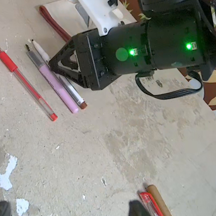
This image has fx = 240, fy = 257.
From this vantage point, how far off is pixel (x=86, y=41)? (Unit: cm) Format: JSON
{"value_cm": 26.7}

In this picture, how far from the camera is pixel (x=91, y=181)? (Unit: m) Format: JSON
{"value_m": 0.303}

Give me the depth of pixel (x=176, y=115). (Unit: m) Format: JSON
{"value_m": 0.523}

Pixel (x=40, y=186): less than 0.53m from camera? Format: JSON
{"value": true}

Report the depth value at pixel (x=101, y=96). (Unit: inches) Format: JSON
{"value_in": 15.9}

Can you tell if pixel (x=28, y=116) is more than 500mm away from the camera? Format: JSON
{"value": false}

